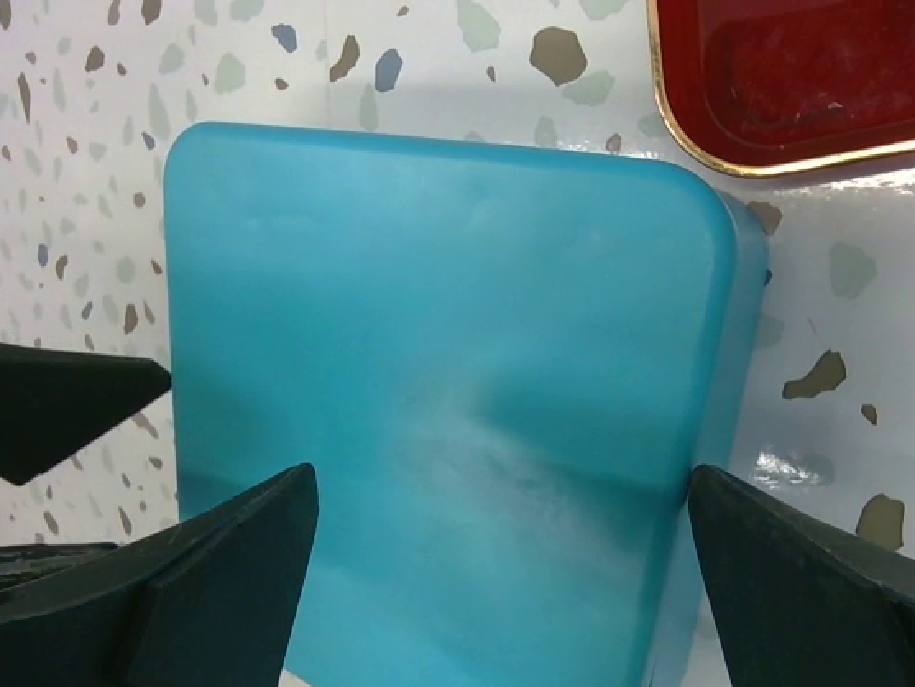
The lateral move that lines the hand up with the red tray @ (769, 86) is 7.3 centimetres to the right.
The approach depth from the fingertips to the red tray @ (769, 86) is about 9.7 centimetres.
